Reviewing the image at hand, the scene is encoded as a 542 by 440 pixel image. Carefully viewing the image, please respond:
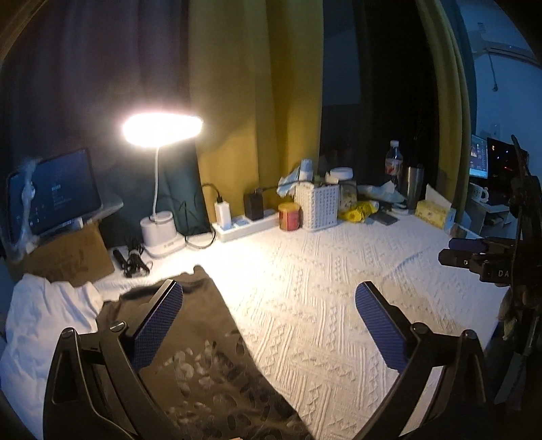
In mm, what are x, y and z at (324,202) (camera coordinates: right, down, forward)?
(137, -52, 506)

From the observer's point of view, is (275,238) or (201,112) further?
(275,238)

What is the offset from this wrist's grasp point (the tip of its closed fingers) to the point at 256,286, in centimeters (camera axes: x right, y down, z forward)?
(-2.1, 7.5, 22.7)

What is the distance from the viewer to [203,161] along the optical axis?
46.6 cm

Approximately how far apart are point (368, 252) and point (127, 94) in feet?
2.049

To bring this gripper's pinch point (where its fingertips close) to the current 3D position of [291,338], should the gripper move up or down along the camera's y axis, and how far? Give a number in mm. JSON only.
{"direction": "down", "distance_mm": 123}

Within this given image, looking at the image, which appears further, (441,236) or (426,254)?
(441,236)

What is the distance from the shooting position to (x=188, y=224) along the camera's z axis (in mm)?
533

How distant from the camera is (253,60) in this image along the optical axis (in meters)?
0.354

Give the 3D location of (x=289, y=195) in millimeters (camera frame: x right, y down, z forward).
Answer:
(55, -78, 564)

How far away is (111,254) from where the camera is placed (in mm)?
424

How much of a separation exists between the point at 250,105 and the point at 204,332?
44.9cm

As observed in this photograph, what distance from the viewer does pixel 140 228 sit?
18.18 inches

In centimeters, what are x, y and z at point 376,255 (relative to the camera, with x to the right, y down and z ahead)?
(23.4, 6.8, 41.0)

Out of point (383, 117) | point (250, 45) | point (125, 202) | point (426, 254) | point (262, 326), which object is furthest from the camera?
point (383, 117)

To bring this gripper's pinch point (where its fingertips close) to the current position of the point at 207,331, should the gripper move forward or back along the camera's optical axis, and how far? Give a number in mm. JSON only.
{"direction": "forward", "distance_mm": 114}

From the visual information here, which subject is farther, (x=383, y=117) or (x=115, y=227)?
(x=383, y=117)

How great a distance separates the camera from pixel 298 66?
39.6cm

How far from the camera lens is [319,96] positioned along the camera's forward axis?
1.438 feet

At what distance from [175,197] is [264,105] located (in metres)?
0.316

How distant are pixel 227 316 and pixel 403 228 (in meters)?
0.505

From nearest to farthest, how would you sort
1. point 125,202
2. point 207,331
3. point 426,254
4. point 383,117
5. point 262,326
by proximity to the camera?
point 207,331, point 262,326, point 426,254, point 125,202, point 383,117

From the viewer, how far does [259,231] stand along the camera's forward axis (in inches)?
21.34

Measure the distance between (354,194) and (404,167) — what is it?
0.799 ft

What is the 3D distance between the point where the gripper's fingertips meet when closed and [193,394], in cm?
17.0

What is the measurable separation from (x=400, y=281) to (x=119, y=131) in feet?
2.133

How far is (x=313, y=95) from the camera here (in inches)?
17.16
